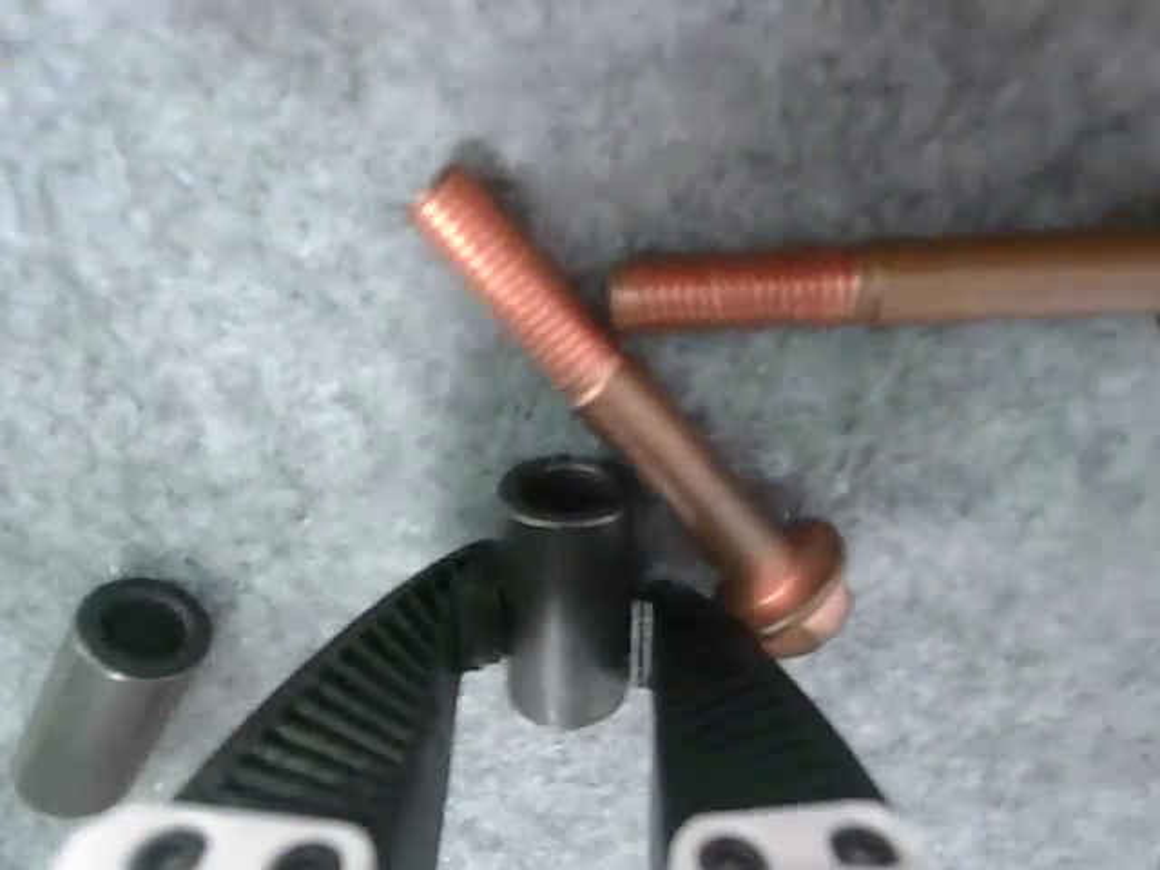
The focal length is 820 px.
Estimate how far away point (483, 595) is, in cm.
10.6
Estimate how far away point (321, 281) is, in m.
0.100
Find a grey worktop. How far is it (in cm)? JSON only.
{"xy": [218, 272], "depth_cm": 9.9}
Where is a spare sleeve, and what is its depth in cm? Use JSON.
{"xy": [113, 689], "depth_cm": 10.7}
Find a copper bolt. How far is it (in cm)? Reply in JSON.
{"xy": [628, 408], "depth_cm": 9.8}
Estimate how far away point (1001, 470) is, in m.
0.112
